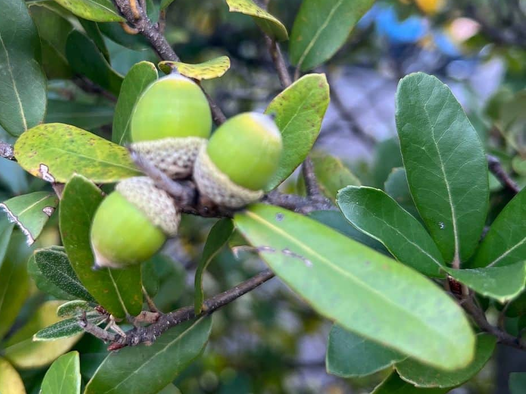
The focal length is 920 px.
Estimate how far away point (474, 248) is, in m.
0.197
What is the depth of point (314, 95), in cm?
18.2
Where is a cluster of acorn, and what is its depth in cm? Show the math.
Location: (181, 158)
Edges: (94, 251), (259, 113)
Size in the image = sqrt((259 - 94)**2 + (251 - 113)**2) = 215 px
Real size ~ 3.8 cm
Depth = focal length * real size / size in the image = 920 * 3.8 / 215 = 16.3 cm
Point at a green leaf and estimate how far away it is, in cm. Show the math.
Location: (359, 288)
Edges: (238, 214), (472, 354)
Size in the image = sqrt((472 - 238)**2 + (354 - 214)**2) = 273 px
Real size ~ 4.4 cm
Depth = focal length * real size / size in the image = 920 * 4.4 / 273 = 14.8 cm
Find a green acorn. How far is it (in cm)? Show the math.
Location: (171, 124)
Edges: (166, 174), (176, 72)
Size in the image = sqrt((176 - 166)**2 + (174 - 72)**2) = 102 px
Real size ~ 1.9 cm
Depth = focal length * real size / size in the image = 920 * 1.9 / 102 = 17.1 cm
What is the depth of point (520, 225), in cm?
18.9
